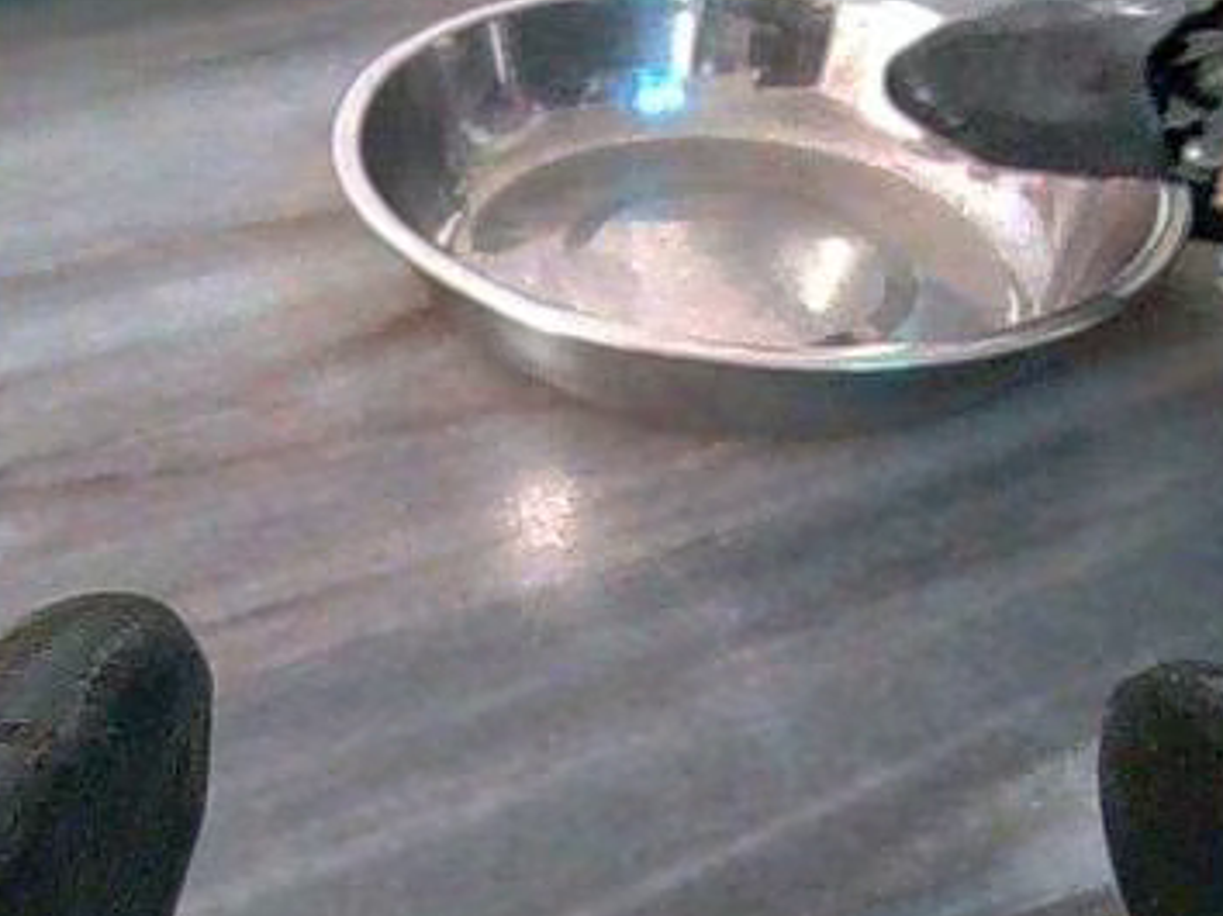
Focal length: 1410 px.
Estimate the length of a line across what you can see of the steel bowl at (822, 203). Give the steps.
Physical span ≈ 14.3 cm
Endpoints: (354, 203), (1183, 203)
Span in pixels = 1183 − 354 = 829 px
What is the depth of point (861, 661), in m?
0.20
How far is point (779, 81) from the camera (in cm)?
30.6
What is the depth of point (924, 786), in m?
0.18
